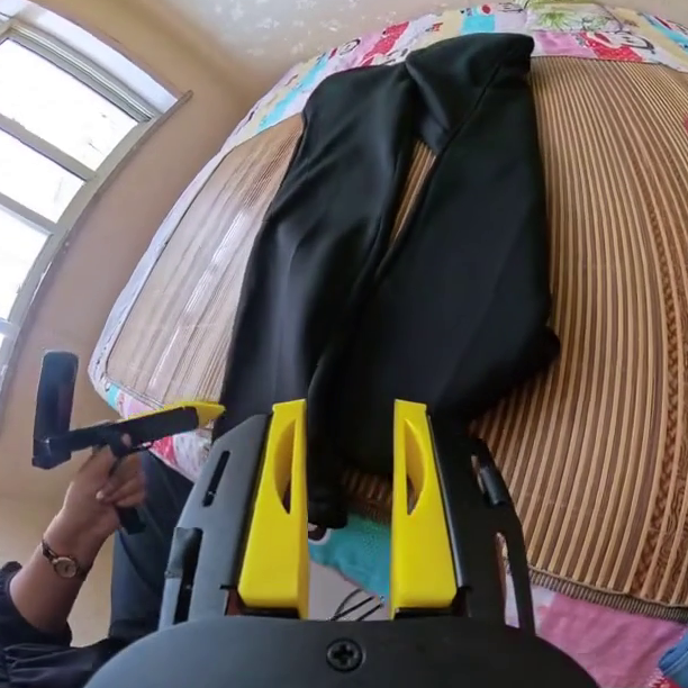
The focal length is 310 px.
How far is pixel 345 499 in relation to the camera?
0.25 metres

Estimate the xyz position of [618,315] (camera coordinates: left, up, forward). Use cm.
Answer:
(-22.4, 3.7, 20.2)

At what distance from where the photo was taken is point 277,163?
0.72 m

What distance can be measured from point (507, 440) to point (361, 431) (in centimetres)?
11.8

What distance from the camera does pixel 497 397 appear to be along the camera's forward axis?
8.71 inches

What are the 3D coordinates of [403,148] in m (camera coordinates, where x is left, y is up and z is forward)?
(-0.082, 0.286, 0.415)

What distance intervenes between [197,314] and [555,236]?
1.880 feet

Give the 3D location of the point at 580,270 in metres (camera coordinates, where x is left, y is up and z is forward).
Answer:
(-0.212, 0.078, 0.239)

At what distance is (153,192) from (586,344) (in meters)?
1.93

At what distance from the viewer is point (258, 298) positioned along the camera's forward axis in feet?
1.36

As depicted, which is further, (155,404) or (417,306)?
(155,404)

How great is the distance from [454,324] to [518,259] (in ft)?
0.28

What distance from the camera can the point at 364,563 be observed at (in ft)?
0.74

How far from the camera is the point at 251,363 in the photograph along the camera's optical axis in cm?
37.5

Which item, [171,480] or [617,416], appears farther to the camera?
[171,480]

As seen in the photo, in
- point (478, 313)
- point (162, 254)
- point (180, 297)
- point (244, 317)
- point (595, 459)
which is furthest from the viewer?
point (162, 254)

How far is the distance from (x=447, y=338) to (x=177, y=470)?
0.45 metres

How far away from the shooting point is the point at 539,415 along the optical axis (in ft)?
0.67

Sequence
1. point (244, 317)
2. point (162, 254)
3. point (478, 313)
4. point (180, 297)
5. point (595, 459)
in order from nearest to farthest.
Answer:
point (595, 459) < point (478, 313) < point (244, 317) < point (180, 297) < point (162, 254)

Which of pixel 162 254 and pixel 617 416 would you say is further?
pixel 162 254

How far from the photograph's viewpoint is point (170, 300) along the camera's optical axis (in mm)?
699

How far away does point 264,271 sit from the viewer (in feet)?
1.41

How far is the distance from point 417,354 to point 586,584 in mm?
216
